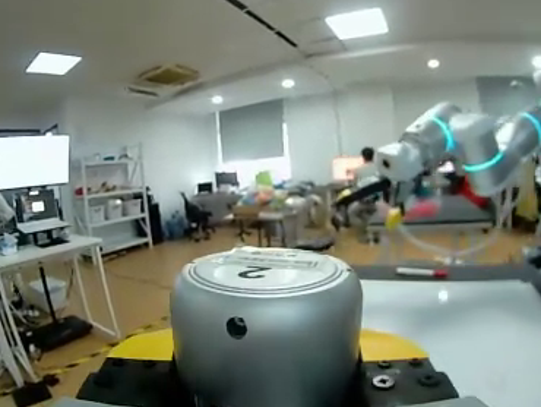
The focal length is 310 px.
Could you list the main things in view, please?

Robot arm, grey cylinder, desks, screens, shelves, chair, person, ceiling lights, marker pen

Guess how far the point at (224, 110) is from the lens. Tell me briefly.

About 5.92 metres.

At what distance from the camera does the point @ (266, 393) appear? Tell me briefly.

Maybe 0.07 metres.

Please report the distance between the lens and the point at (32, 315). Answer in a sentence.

That's 1.92 metres.

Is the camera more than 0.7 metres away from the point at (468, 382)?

no

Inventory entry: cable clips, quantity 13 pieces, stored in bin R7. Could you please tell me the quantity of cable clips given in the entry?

The entry lists 13 pieces.

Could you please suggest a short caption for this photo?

Robot's view of a busy workshop

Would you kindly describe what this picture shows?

A grey cylindrical robot part fills the foreground of a bright room with desks, shelves, a seated person and a white robotic arm with glowing blue rings.

